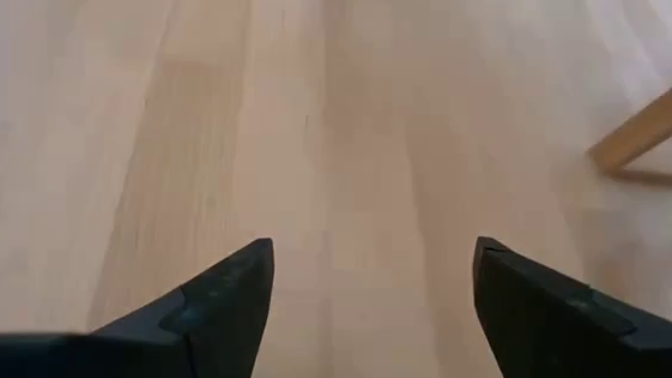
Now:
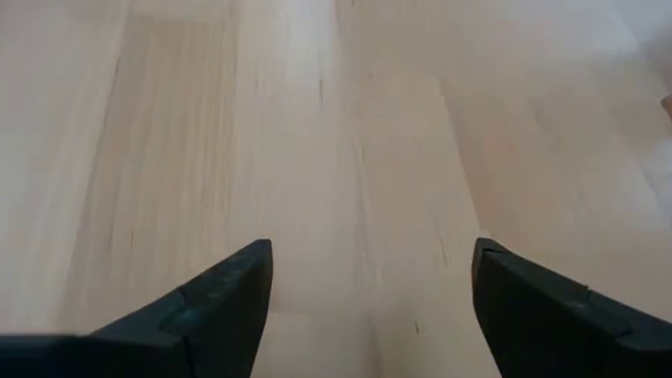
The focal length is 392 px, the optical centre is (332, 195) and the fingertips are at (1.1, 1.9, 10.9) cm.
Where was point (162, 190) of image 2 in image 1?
[176, 203]
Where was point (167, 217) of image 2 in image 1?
[179, 224]
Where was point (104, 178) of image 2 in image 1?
[133, 192]
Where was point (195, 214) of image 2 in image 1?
[201, 222]
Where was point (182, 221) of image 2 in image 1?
[190, 227]
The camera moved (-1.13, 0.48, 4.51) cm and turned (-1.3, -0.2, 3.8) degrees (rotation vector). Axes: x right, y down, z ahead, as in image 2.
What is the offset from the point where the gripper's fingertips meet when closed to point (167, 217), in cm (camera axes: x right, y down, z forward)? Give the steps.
Same point in image 1: (179, 224)
Lens distortion: small
Without the rotation = (179, 224) rotated by (1.3, 0.2, -3.8) degrees = (183, 225)
Disparity in x = 183 − 167 = 16 px
Pixels from centre = 183 − 332 = -149 px
Depth = (focal length × move right − pixels from centre × move ahead) ÷ disparity = (392 × (-1.13) − (-149) × 4.51) ÷ 16 = (-442.96 − (-671.99)) ÷ 16 = 229.03 ÷ 16 = 14.3 cm
Right of the camera = (x − centre x) × depth ÷ focal length = (167 − 332) × 14.3 ÷ 392 = -6.0 cm
Down from the camera = (y − centre y) × depth ÷ focal length = (217 − 195) × 14.3 ÷ 392 = 0.8 cm
From the fingertips = (right, down, depth) − fingertips = (-6.0, 0.8, 14.3) − (1.1, 1.9, 10.9) = (-7.1, -1.1, 3.4) cm
Between the fingers? no
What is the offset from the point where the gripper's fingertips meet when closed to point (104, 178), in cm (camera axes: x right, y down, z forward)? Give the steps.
Same point in image 1: (133, 192)
Lens distortion: small
Without the rotation = (133, 192) rotated by (1.3, 0.2, -3.8) degrees = (135, 196)
Disparity in x = 135 − 104 = 31 px
Pixels from centre = 135 − 332 = -197 px
Depth = (focal length × move right − pixels from centre × move ahead) ÷ disparity = (392 × (-1.13) − (-197) × 4.51) ÷ 31 = (-442.96 − (-888.47)) ÷ 31 = 445.51 ÷ 31 = 14.4 cm
Right of the camera = (x − centre x) × depth ÷ focal length = (104 − 332) × 14.4 ÷ 392 = -8.4 cm
Down from the camera = (y − centre y) × depth ÷ focal length = (178 − 195) × 14.4 ÷ 392 = -0.6 cm
From the fingertips = (right, down, depth) − fingertips = (-8.4, -0.6, 14.4) − (1.1, 1.9, 10.9) = (-9.5, -2.5, 3.5) cm
Between the fingers? no
